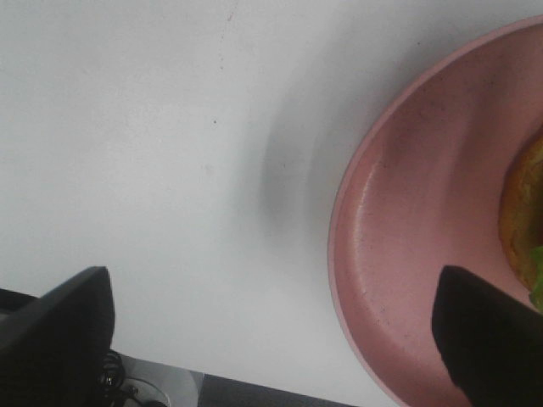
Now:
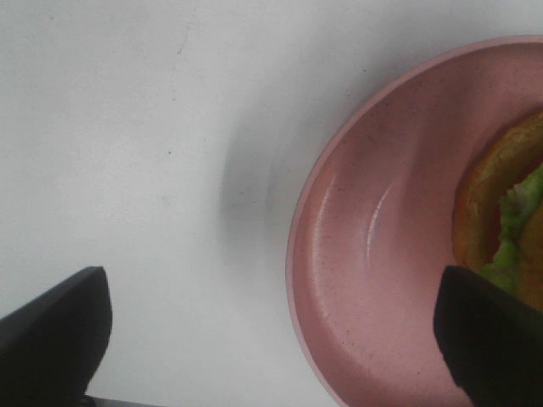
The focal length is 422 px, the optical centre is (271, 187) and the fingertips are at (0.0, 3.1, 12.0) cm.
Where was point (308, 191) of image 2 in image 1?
[354, 166]
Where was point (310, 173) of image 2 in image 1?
[358, 147]
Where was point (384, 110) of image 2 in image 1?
[438, 85]
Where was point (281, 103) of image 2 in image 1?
[329, 75]
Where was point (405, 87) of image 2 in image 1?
[462, 60]
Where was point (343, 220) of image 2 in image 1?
[386, 198]
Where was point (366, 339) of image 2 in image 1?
[402, 318]
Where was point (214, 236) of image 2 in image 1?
[254, 208]
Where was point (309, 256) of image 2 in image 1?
[350, 232]
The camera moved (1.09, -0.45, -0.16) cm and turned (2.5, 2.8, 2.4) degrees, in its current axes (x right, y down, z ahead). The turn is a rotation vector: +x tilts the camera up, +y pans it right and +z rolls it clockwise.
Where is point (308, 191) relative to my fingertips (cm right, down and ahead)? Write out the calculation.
Match in image 1: (354, 166)
Lens distortion: small
With the camera's turn undone = (354, 166) rotated by (-2.5, -2.8, -2.4) degrees = (332, 182)
Parallax in x = 332 − 308 = 24 px
Pixels from centre = 332 − 271 = 61 px
Depth = (focal length × move right − pixels from centre × move ahead) / parallax = (422 × 1.09 − 61 × (-0.16)) / 24 = (459.98 − (-9.76)) / 24 = 469.74 / 24 = 19.6 cm
Right of the camera = (x − centre x) × depth / focal length = (308 − 271) × 19.6 / 422 = 1.7 cm
Down from the camera = (y − centre y) × depth / focal length = (191 − 187) × 19.6 / 422 = 0.2 cm
From the fingertips = (right, down, depth) − fingertips = (1.7, 0.2, 19.6) − (0.0, 3.1, 12.0) = (1.7, -2.9, 7.6) cm
Would closing now pinch that exact spot? no
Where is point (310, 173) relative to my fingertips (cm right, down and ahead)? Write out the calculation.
Match in image 1: (358, 147)
Lens distortion: small
With the camera's turn undone = (358, 147) rotated by (-2.5, -2.8, -2.4) degrees = (335, 163)
Parallax in x = 335 − 310 = 25 px
Pixels from centre = 335 − 271 = 64 px
Depth = (focal length × move right − pixels from centre × move ahead) / parallax = (422 × 1.09 − 64 × (-0.16)) / 25 = (459.98 − (-10.24)) / 25 = 470.22 / 25 = 18.8 cm
Right of the camera = (x − centre x) × depth / focal length = (310 − 271) × 18.8 / 422 = 1.7 cm
Down from the camera = (y − centre y) × depth / focal length = (173 − 187) × 18.8 / 422 = -0.6 cm
From the fingertips = (right, down, depth) − fingertips = (1.7, -0.6, 18.8) − (0.0, 3.1, 12.0) = (1.7, -3.7, 6.8) cm
Would closing now pinch that exact spot? no
